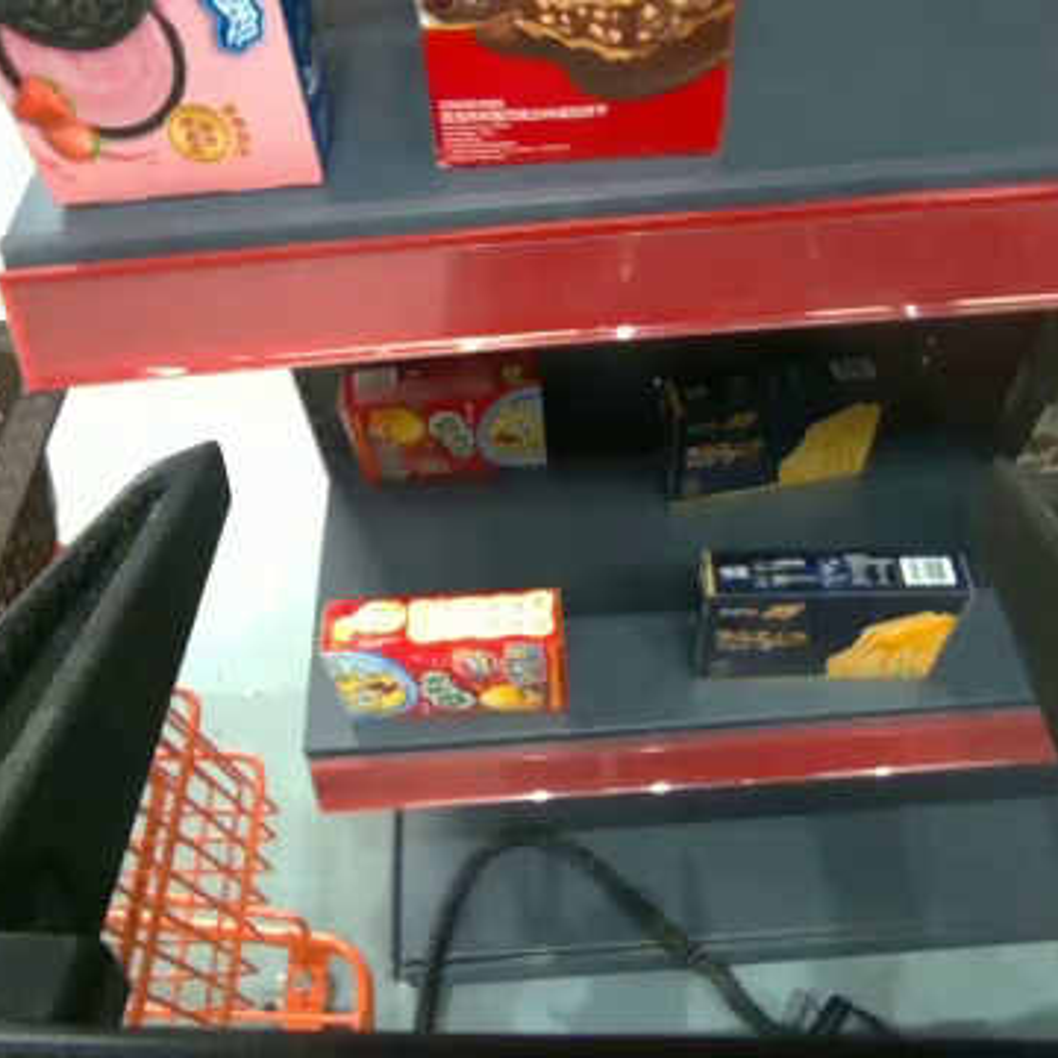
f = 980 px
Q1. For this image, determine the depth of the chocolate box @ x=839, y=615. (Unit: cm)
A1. roughly 58.9 centimetres

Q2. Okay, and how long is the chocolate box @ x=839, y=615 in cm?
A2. roughly 15.7 centimetres

